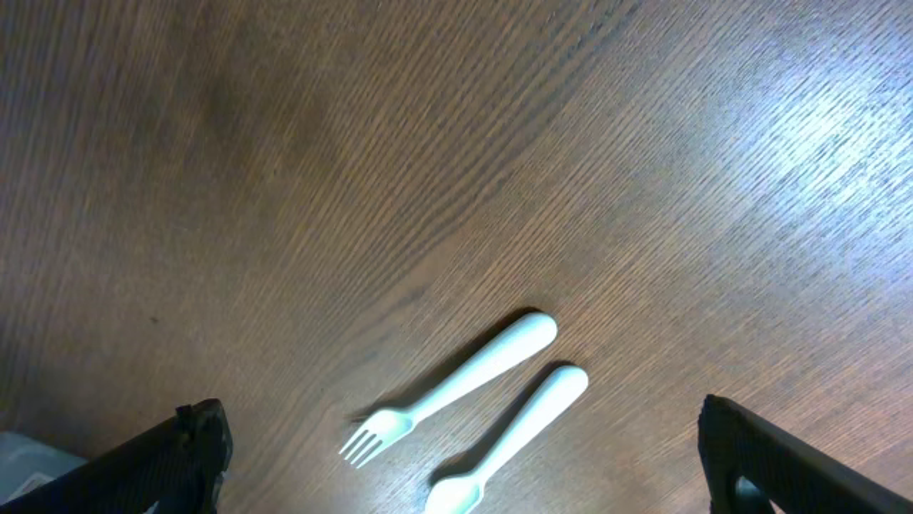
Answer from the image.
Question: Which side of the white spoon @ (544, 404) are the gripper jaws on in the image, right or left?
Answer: left

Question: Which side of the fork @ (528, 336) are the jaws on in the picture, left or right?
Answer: left

